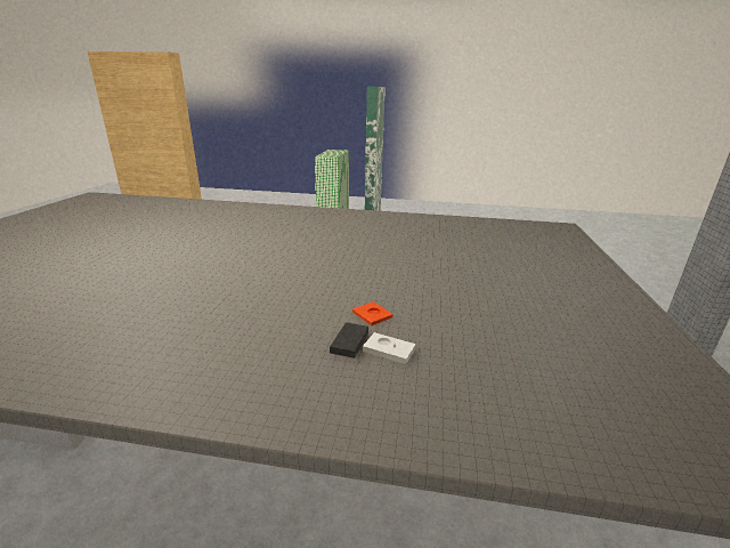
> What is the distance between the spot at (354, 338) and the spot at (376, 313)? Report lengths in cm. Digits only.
12.1
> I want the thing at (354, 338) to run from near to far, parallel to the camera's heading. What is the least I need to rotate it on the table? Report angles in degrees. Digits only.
16
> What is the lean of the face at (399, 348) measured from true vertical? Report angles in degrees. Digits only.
89
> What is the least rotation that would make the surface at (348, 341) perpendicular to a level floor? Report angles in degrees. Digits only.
90
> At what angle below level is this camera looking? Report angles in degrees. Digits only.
25
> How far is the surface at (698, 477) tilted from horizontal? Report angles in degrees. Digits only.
0
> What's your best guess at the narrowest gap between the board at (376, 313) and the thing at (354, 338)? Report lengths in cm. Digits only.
2.6
